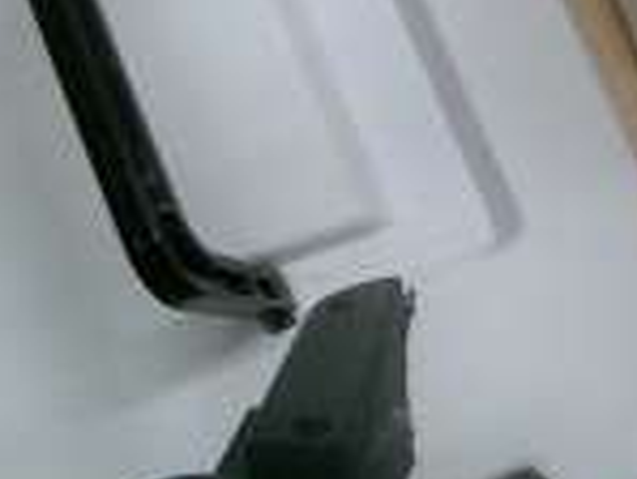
camera range to the spot at pixel 164,352: 18 centimetres.
camera range to the spot at pixel 241,186: 19 centimetres.
camera range to the spot at pixel 575,314: 19 centimetres.
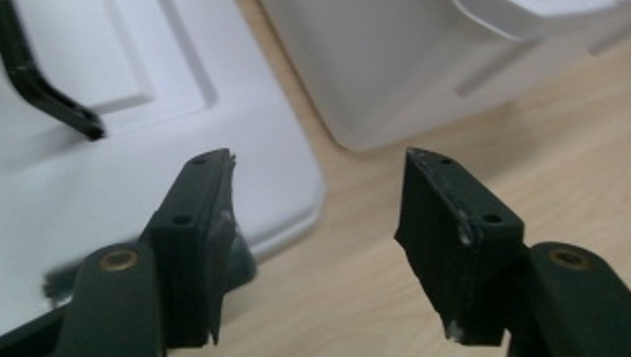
camera range to the spot at pixel 544,185: 29 centimetres.
camera range to the spot at pixel 98,86: 18 centimetres.
camera range to the bin located at 412,25: 16 centimetres.
